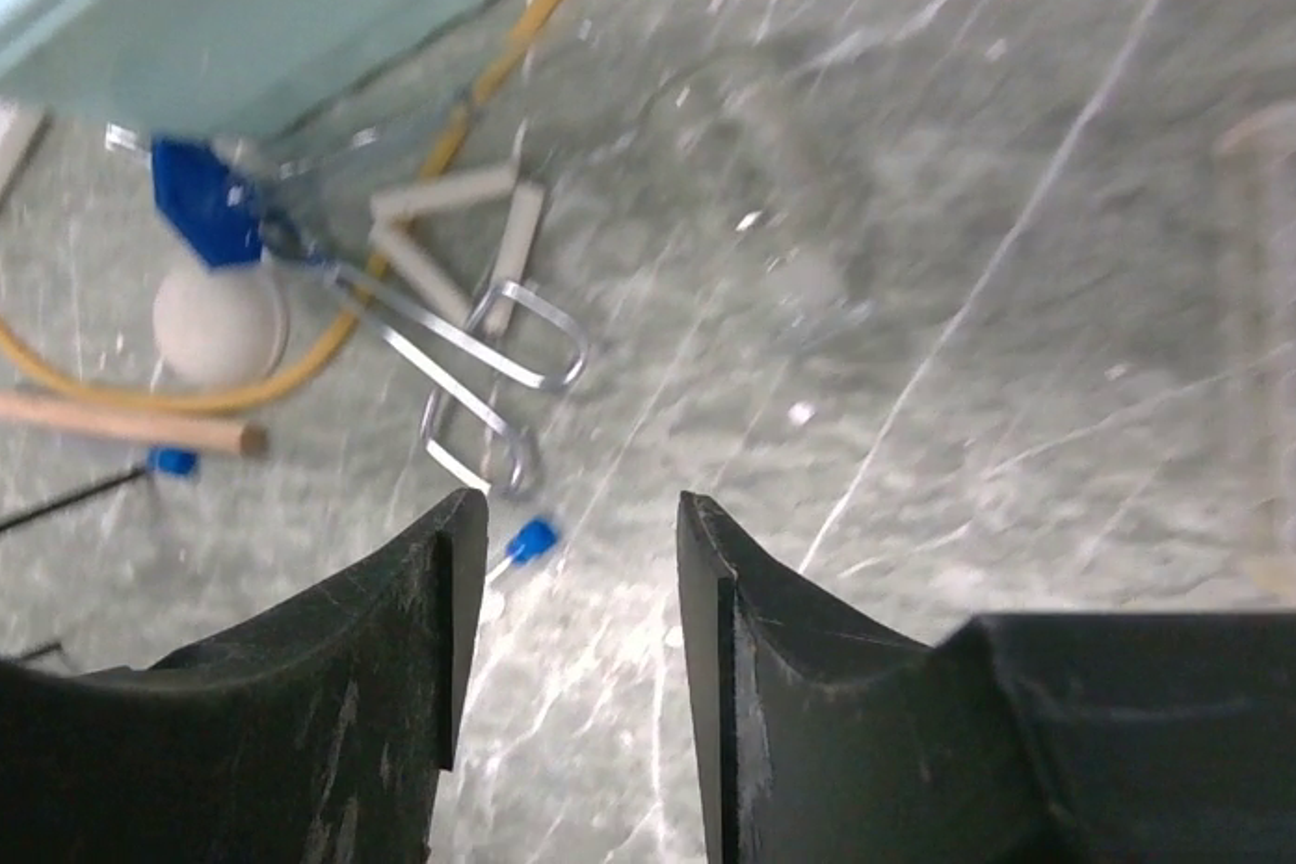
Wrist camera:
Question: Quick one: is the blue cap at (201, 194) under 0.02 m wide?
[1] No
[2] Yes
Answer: 1

